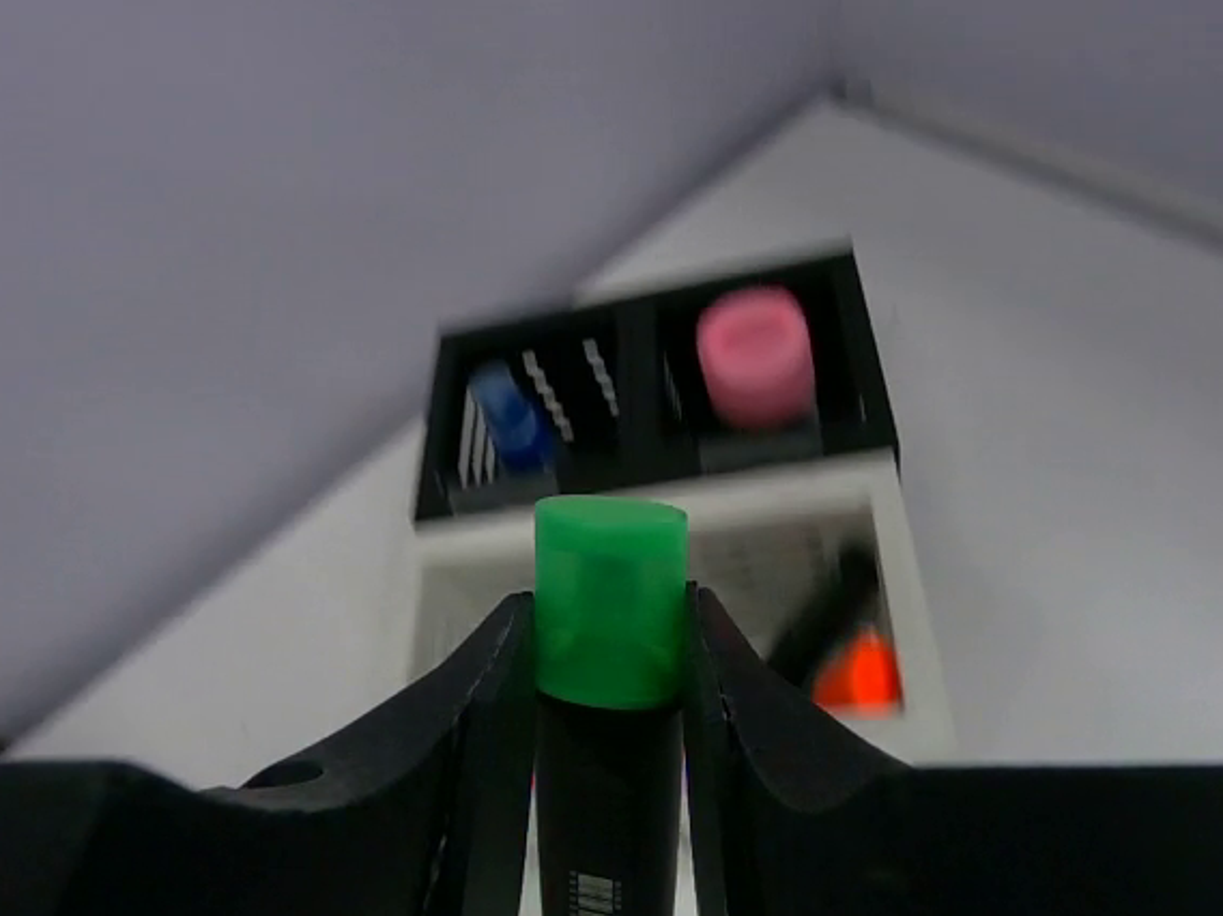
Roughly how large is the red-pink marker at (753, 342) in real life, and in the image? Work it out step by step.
Physical size: about 5.1 cm
Edge pixels: (743, 291), (770, 426)
Size in pixels = sqrt((770 - 743)^2 + (426 - 291)^2) = 138 px
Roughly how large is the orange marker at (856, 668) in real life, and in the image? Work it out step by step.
Physical size: about 2.3 cm
Edge pixels: (856, 637), (856, 710)
Size in pixels = 710 - 637 = 73 px
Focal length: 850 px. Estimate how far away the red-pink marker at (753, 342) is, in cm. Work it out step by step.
Depth = focal length * physical size / size in pixels = 850 * 5.1 / 138 = 31.4 cm
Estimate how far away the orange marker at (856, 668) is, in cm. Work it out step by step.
Depth = focal length * physical size / size in pixels = 850 * 2.3 / 73 = 26.8 cm
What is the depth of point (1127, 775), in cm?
3.3
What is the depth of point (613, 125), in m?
0.548
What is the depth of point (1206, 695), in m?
0.344
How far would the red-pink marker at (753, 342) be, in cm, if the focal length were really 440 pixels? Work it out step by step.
Depth = focal length * physical size / size in pixels = 440 * 5.1 / 138 = 16.3 cm
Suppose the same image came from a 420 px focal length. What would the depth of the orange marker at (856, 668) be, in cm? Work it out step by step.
Depth = focal length * physical size / size in pixels = 420 * 2.3 / 73 = 13.2 cm
